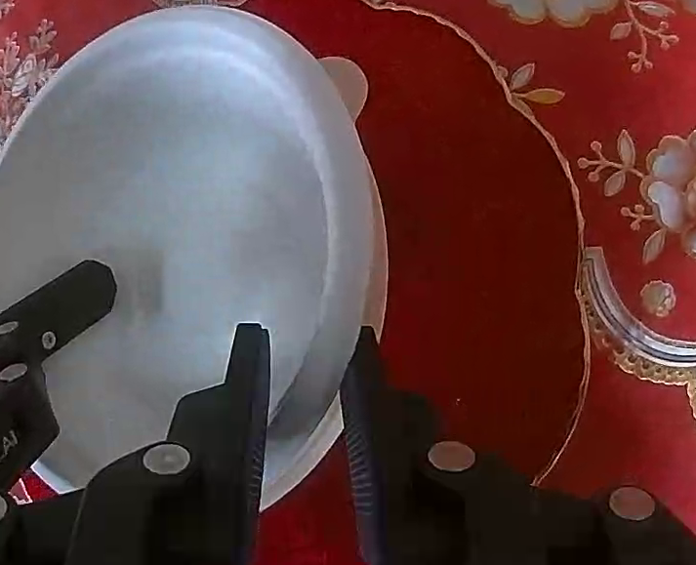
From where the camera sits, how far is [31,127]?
0.518 feet

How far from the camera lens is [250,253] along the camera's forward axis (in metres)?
0.166

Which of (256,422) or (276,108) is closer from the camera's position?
(256,422)

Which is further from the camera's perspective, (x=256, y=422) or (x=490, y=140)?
(x=490, y=140)

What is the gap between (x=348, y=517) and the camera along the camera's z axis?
0.145 metres

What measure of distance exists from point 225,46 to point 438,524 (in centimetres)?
11.5

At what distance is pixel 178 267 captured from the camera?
17.6 centimetres

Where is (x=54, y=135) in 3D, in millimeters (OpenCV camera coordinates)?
(-89, -43, 163)

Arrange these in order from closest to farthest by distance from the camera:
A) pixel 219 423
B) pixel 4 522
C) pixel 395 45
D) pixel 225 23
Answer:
pixel 4 522, pixel 219 423, pixel 225 23, pixel 395 45

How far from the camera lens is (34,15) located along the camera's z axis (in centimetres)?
30.0

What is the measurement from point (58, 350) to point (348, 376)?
0.101 metres

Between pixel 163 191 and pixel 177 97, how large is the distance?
3.1 centimetres

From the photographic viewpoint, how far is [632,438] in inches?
6.55

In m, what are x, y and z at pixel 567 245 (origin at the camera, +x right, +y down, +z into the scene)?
(0.052, -0.007, 0.135)

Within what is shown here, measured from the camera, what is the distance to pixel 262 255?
0.164m

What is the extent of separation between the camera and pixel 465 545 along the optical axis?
2.82 inches

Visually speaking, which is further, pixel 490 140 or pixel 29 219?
pixel 29 219

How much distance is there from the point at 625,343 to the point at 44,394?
159 mm

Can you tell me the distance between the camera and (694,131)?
0.556ft

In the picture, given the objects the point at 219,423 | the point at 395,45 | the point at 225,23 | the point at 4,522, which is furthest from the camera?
the point at 395,45

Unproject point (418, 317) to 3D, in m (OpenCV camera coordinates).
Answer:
(0.017, 0.009, 0.145)

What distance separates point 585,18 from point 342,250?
0.141 m

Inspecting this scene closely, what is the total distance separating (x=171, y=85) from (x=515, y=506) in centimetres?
13.6
